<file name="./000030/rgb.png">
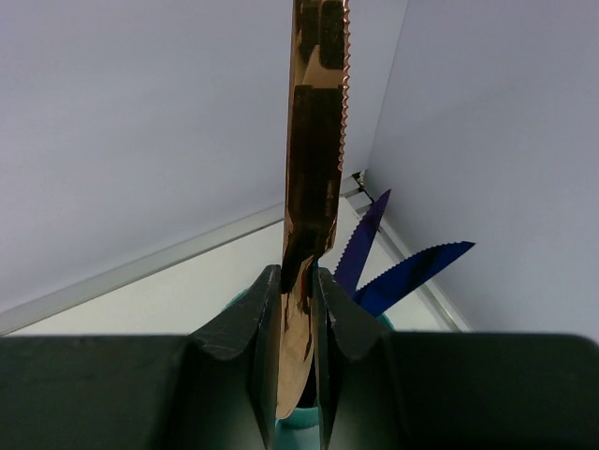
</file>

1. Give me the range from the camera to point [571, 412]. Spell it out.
Three centimetres.
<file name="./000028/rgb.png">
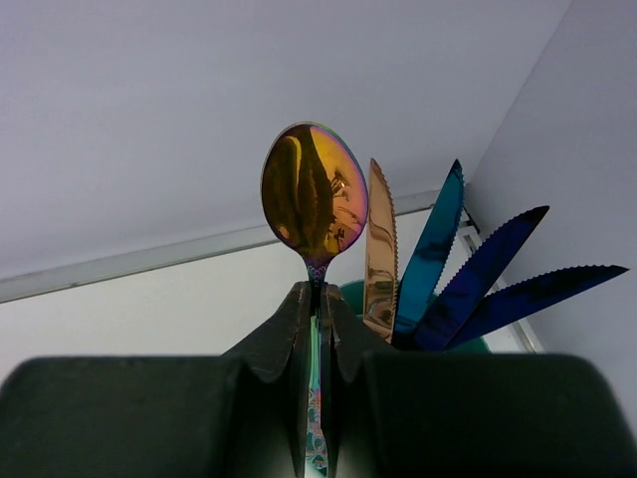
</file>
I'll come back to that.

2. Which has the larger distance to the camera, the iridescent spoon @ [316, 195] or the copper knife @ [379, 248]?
The copper knife.
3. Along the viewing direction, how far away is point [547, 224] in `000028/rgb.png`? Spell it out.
Thirty-eight centimetres.
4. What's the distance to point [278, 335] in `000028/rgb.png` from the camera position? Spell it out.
Nine centimetres.
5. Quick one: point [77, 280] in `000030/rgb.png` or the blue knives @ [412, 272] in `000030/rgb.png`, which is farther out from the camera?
Point [77, 280] in `000030/rgb.png`.
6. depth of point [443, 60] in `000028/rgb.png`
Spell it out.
Thirty-two centimetres.
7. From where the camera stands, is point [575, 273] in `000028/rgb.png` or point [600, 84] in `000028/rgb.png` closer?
Point [575, 273] in `000028/rgb.png`.
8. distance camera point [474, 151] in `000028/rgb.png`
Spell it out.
Forty-four centimetres.
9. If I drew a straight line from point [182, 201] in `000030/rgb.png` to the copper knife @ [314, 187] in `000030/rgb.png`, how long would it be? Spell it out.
Thirty centimetres.
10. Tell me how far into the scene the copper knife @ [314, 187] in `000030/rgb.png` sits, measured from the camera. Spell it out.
Twelve centimetres.
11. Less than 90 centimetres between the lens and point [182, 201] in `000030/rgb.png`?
Yes.
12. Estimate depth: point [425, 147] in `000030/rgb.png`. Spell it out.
Thirty-eight centimetres.
